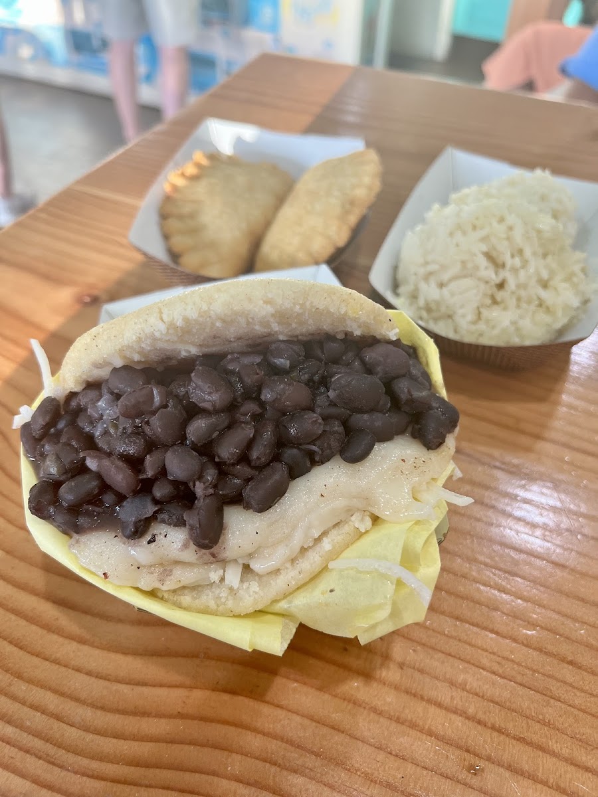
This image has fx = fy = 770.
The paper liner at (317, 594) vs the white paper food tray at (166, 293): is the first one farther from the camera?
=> no
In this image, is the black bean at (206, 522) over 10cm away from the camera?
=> yes
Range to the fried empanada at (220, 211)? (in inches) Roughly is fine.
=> 13in
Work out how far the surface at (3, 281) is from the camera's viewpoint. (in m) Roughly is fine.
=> 0.31m
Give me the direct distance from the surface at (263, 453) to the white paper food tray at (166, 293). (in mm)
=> 108mm
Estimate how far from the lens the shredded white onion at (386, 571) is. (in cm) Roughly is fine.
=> 20cm
